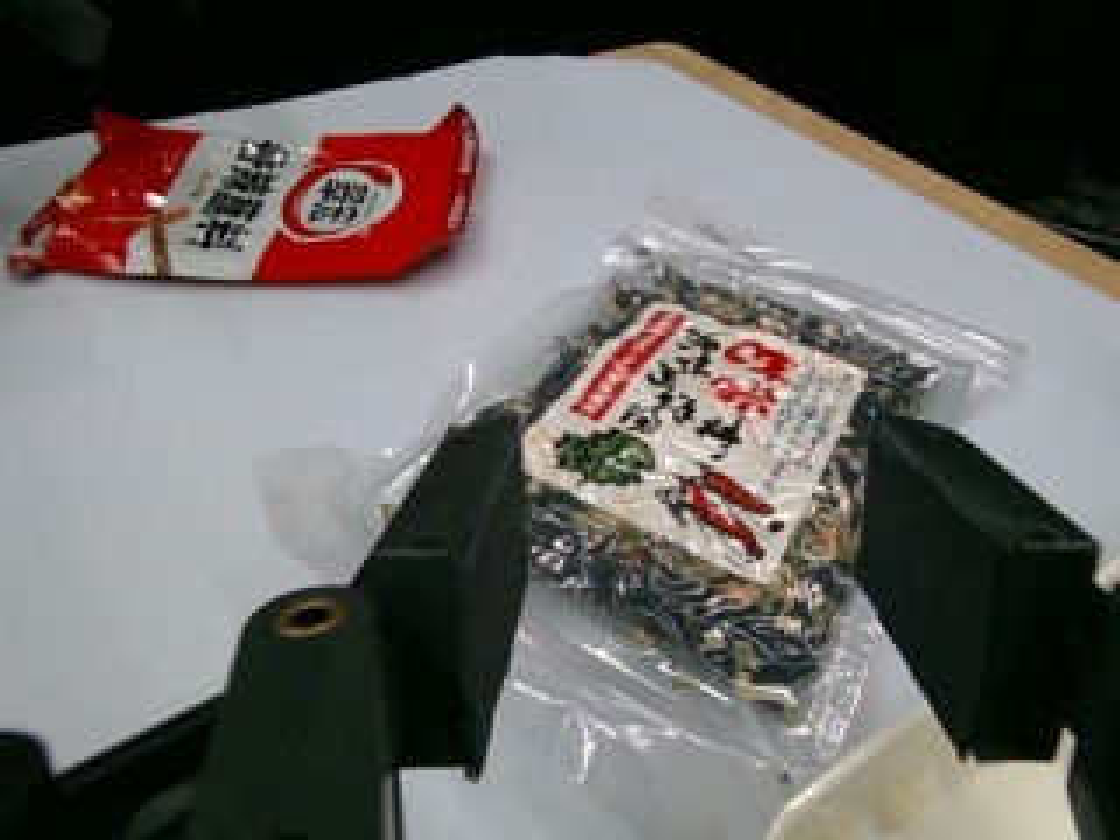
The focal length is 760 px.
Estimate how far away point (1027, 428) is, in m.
0.314
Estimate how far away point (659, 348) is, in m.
0.314
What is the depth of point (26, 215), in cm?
39.8
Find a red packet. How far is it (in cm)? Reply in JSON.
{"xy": [194, 204], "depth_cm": 39.2}
